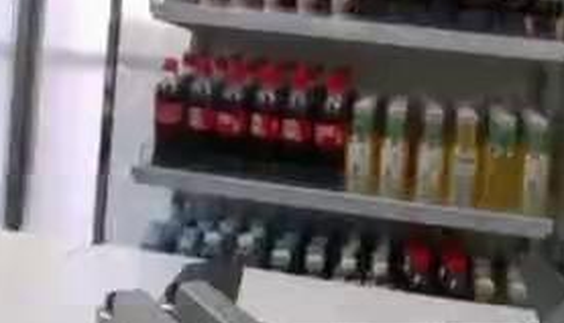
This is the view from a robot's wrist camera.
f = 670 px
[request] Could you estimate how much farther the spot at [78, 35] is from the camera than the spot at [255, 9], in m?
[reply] 0.75 m
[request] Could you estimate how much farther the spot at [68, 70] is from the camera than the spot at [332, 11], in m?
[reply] 0.80 m
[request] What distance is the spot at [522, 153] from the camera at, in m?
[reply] 1.35 m
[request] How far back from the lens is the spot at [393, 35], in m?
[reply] 1.35 m
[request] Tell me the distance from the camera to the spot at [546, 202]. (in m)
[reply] 1.34 m
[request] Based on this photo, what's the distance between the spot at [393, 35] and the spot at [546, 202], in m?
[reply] 0.46 m
